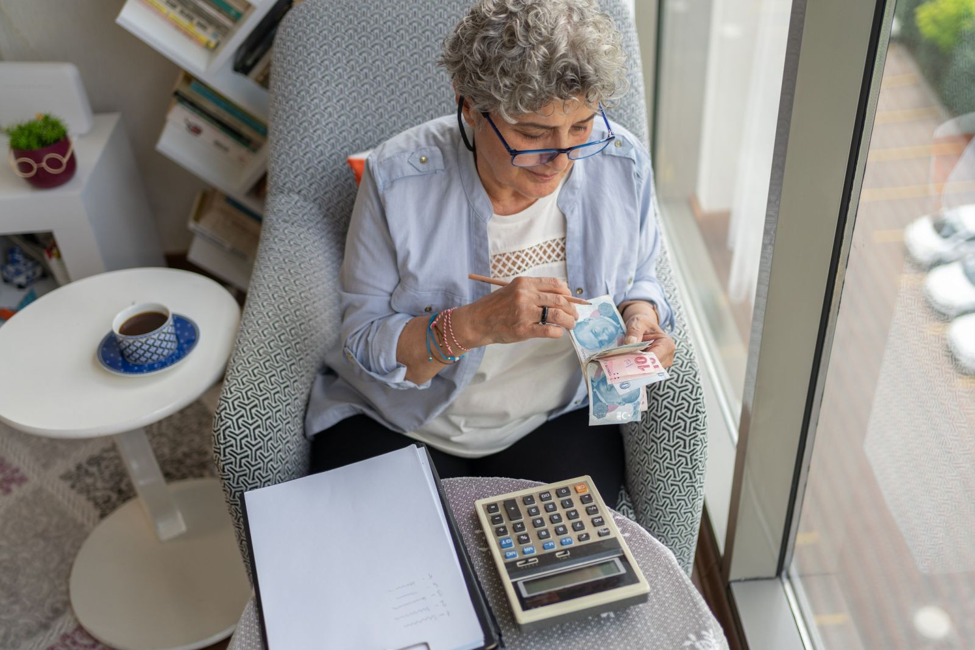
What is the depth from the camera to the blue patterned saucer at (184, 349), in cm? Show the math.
Edges: (99, 362), (199, 333)
True size across the view ≈ 19.5 cm
Size in pixels = sqrt((199 - 99)^2 + (362 - 333)^2) = 104 px
Focal length ≈ 820 px
Depth = focal length * true size / size in pixels = 820 * 19.5 / 104 = 153.8 cm
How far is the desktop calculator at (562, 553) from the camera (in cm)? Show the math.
Edges: (499, 576), (626, 542)
True size across the view ≈ 15.6 cm
Size in pixels = sqrt((626 - 499)^2 + (576 - 542)^2) = 131 px
Depth = focal length * true size / size in pixels = 820 * 15.6 / 131 = 97.6 cm
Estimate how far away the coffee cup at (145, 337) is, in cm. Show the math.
Edges: (112, 331), (175, 331)
True size across the view ≈ 11.7 cm
Size in pixels = 175 - 112 = 63 px
Depth = focal length * true size / size in pixels = 820 * 11.7 / 63 = 152.3 cm
